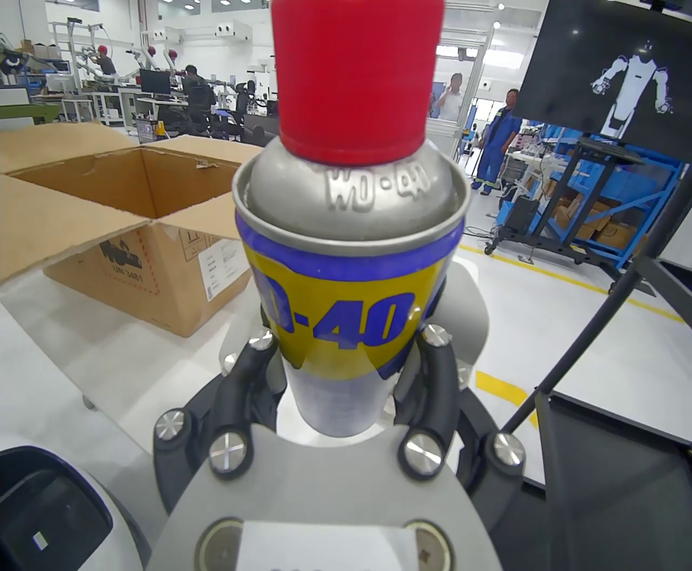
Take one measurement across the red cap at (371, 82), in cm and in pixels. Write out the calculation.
Real size ≈ 3.2 cm
Edge pixels: (278, 82), (432, 82)
Size in the image = 432 − 278 = 154 px
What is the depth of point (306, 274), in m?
0.06
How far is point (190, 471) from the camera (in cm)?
6.1
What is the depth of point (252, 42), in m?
4.64
